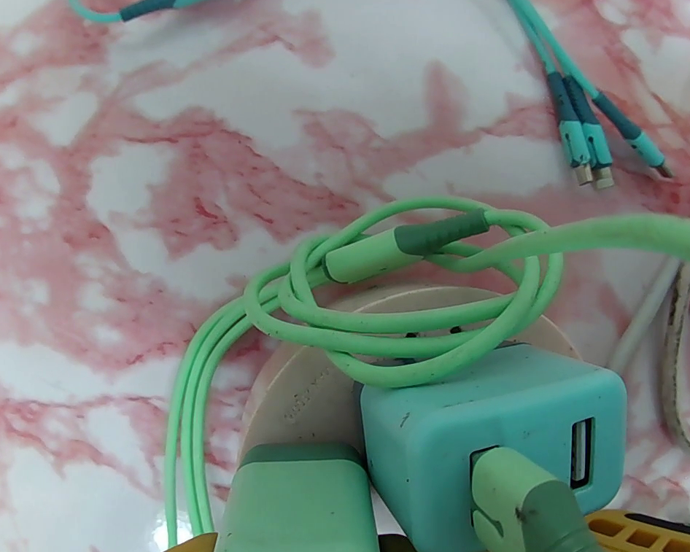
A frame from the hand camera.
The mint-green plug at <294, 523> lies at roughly 7 centimeters from the camera.
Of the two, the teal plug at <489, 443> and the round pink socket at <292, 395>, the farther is the round pink socket.
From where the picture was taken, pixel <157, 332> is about 15 centimeters away.
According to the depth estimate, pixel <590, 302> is 15 centimeters from the camera.
